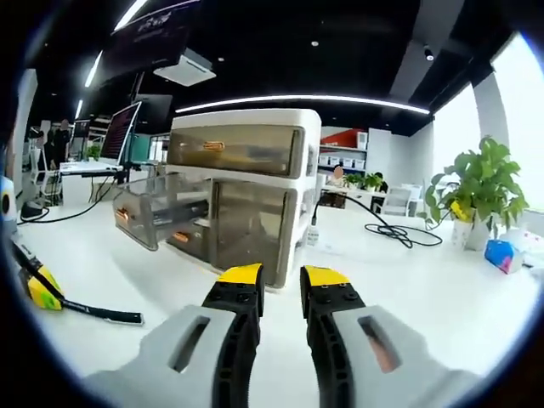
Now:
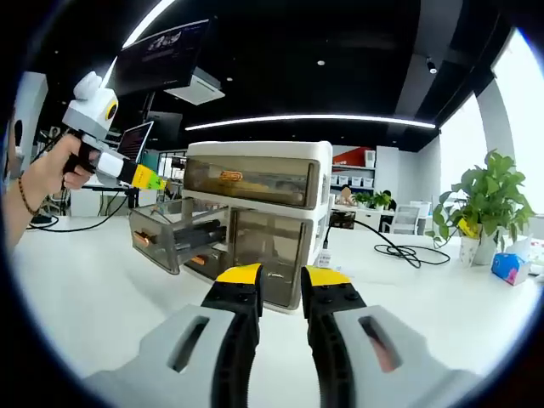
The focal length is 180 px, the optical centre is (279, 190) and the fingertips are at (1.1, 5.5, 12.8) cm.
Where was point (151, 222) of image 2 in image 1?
[130, 195]
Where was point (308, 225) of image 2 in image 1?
[292, 195]
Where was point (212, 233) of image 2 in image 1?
[194, 208]
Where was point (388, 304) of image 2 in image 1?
[379, 285]
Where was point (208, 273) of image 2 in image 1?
[193, 251]
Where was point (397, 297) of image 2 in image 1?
[388, 278]
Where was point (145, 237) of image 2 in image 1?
[124, 212]
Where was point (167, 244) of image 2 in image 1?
[146, 218]
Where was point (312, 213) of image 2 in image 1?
[296, 183]
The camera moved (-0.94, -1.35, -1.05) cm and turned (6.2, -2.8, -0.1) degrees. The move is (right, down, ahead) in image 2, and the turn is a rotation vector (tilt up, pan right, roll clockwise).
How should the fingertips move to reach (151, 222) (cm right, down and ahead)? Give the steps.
Same point in image 1: (130, 195)
Lens distortion: too large to triangulate
Depth by eye ≈ 15.1 cm
Right of the camera ≈ -13.3 cm
Down from the camera ≈ 3.4 cm
Offset = (right, down, depth) − fingertips = (-13.3, 3.4, 15.1) − (1.1, 5.5, 12.8) = (-14.4, -2.1, 2.3) cm
Would the fingertips close on that exact spot? no
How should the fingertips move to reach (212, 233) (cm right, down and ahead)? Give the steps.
Same point in image 1: (194, 208)
Lens distortion: small
With the camera's turn undone = (194, 208) rotated by (-6.2, 2.8, 0.1) degrees = (203, 227)
Shift in x = 203 − 212 = -9 px, too small to triangulate
Depth by eye ≈ 23.3 cm
Right of the camera ≈ -9.4 cm
Down from the camera ≈ 6.0 cm
Offset = (right, down, depth) − fingertips = (-9.4, 6.0, 23.3) − (1.1, 5.5, 12.8) = (-10.5, 0.5, 10.5) cm
Would the fingertips close on that exact spot? no
